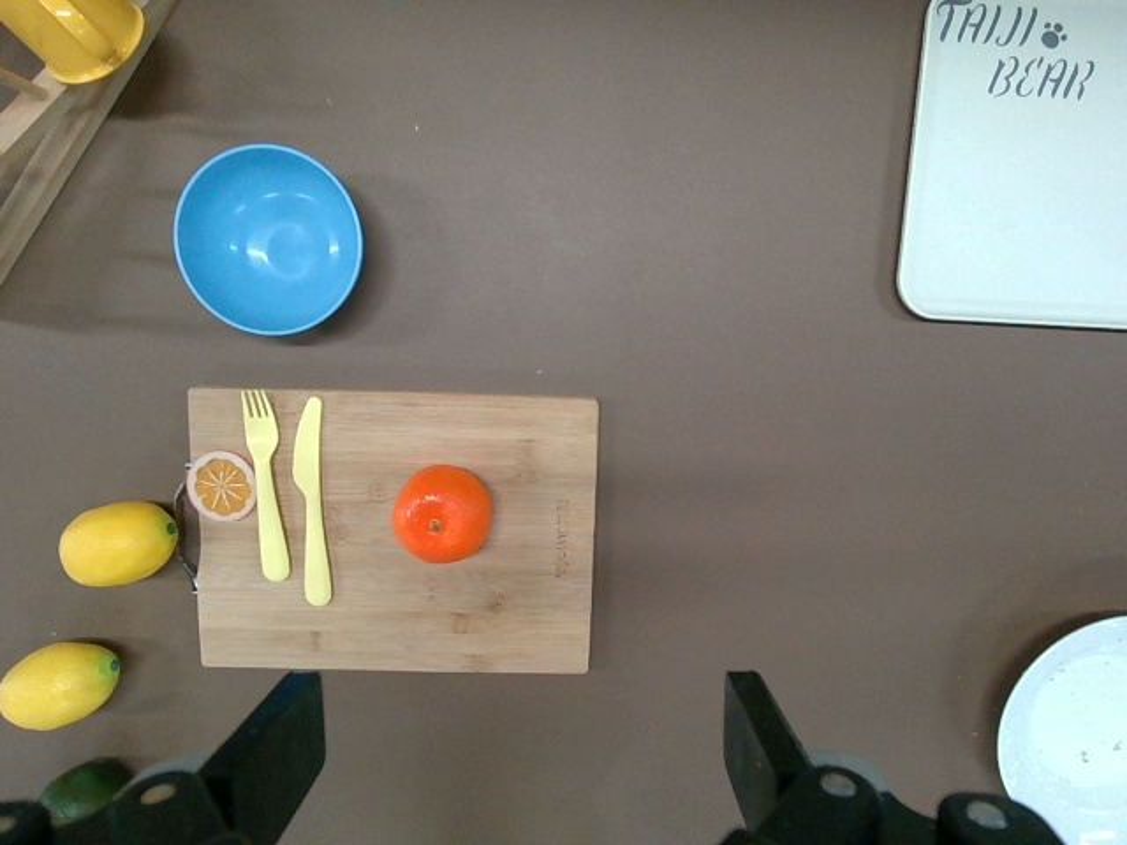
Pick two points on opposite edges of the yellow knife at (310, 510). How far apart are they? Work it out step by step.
Physical span ≈ 16.6 cm
Edge pixels: (305, 406), (316, 604)
Span in pixels = √((316 - 305)² + (604 - 406)²) = 198 px
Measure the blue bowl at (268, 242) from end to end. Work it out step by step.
Physical span ≈ 13.6 cm
Edge pixels: (268, 145), (268, 335)
Span in pixels = 335 - 145 = 190 px
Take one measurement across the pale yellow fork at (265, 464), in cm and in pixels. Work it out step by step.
Physical span ≈ 15.7 cm
Edge pixels: (257, 391), (278, 580)
Span in pixels = √((278 - 257)² + (580 - 391)²) = 190 px
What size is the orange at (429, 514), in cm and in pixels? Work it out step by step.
Physical span ≈ 7.4 cm
Edge pixels: (393, 514), (492, 514)
Span in pixels = 492 - 393 = 99 px
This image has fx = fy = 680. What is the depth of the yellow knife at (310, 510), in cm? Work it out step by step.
Depth = focal length × physical span / span in pixels = 680 × 16.6 / 198 = 57.0 cm
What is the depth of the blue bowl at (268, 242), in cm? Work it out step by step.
Depth = focal length × physical span / span in pixels = 680 × 13.6 / 190 = 48.7 cm
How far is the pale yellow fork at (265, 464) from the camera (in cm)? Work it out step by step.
Depth = focal length × physical span / span in pixels = 680 × 15.7 / 190 = 56.2 cm
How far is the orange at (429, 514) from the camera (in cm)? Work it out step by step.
Depth = focal length × physical span / span in pixels = 680 × 7.4 / 99 = 50.8 cm
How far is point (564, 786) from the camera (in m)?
0.61
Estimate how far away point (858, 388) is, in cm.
57.0
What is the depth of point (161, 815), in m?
0.10
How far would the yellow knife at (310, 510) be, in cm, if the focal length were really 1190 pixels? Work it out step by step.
Depth = focal length × physical span / span in pixels = 1190 × 16.6 / 198 = 99.8 cm
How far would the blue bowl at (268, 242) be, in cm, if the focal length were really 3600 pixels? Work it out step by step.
Depth = focal length × physical span / span in pixels = 3600 × 13.6 / 190 = 257.7 cm
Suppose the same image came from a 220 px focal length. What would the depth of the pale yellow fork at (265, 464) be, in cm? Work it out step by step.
Depth = focal length × physical span / span in pixels = 220 × 15.7 / 190 = 18.2 cm
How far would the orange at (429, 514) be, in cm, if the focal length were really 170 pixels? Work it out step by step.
Depth = focal length × physical span / span in pixels = 170 × 7.4 / 99 = 12.7 cm
